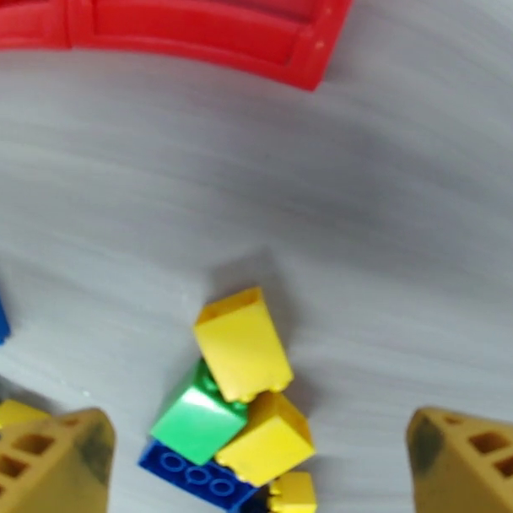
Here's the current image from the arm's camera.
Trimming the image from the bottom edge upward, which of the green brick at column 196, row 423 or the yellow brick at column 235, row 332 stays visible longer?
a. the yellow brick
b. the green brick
a.
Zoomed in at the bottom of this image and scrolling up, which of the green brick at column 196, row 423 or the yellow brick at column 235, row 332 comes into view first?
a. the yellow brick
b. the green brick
b.
